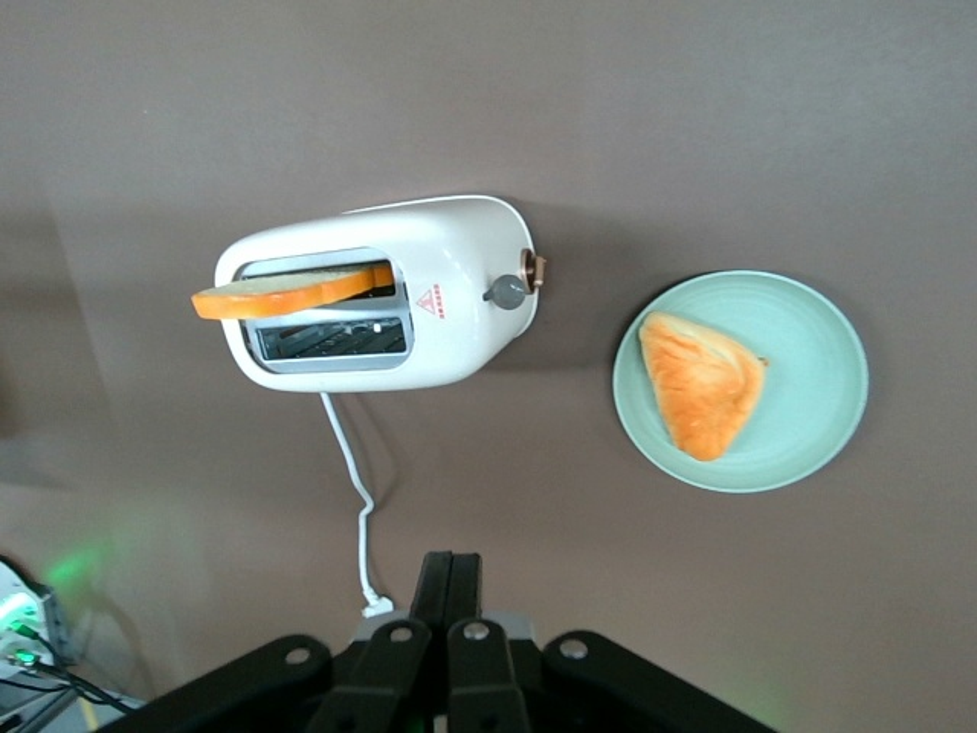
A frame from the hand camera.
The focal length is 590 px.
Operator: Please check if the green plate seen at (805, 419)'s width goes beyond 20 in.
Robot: No.
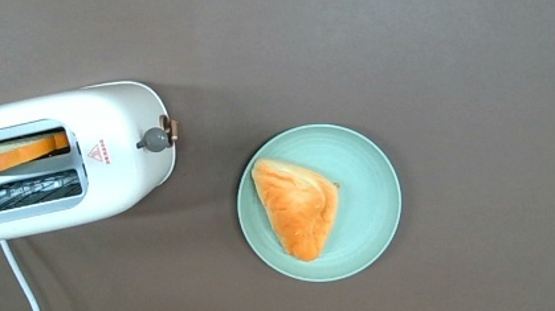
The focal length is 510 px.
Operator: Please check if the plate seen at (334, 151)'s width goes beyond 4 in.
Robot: Yes.
